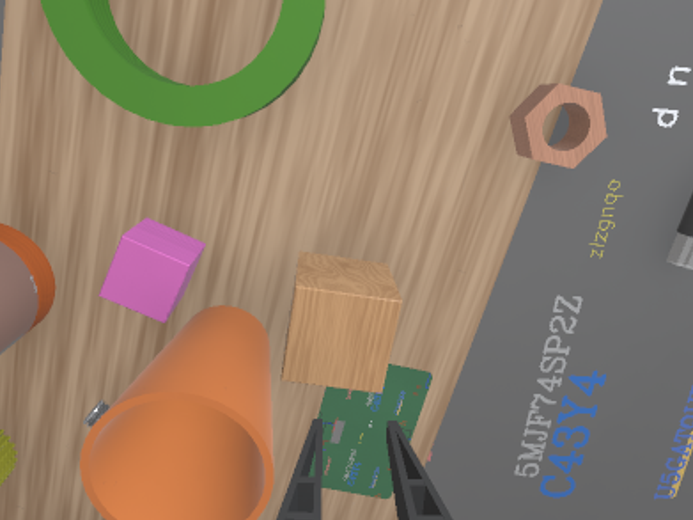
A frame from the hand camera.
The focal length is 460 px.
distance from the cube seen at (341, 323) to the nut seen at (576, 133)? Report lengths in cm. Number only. 13.3
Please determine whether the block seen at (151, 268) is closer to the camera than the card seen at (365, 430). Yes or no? Yes
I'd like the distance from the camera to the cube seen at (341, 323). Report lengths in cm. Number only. 19.2
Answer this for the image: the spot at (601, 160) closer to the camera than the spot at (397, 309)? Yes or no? No
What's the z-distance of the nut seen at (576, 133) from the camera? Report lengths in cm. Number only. 20.6
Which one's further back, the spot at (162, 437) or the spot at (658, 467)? spot at (658, 467)
